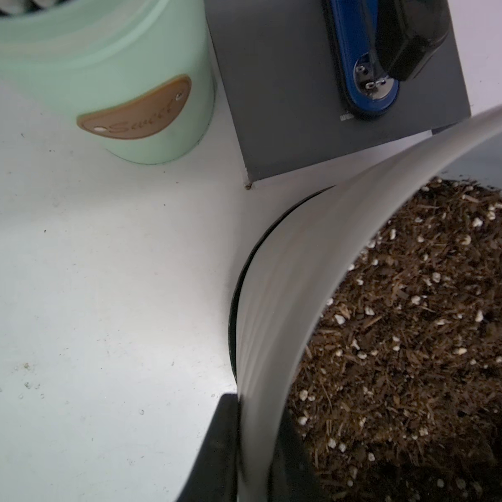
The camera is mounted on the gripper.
Within 0.04 m, is the end effector aimed at the dark potting soil?
No.

Within 0.051 m, is the end effector aimed at the mint-green pencil cup?
No.

Is the mint-green pencil cup still farther away than 0.08 m along the line the tool tip is pointing?
No.

Camera-to-dark potting soil range? In meters, please. Roughly is fine.
Its depth is about 0.15 m.

